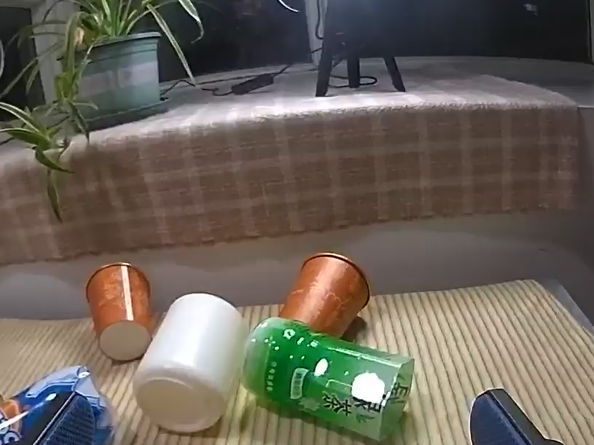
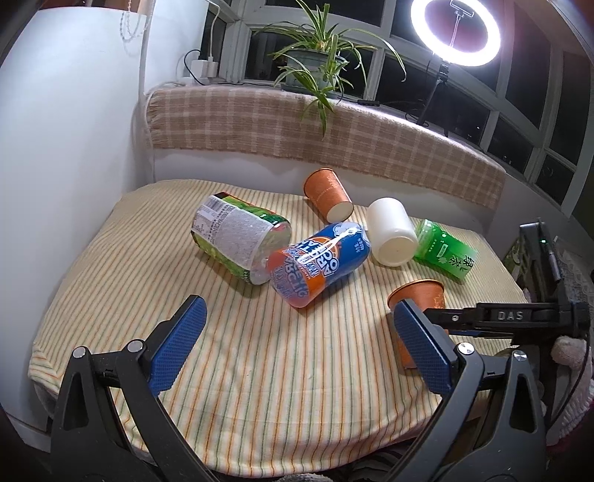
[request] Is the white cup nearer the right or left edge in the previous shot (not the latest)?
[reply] Left
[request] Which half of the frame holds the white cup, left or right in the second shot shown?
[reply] Right
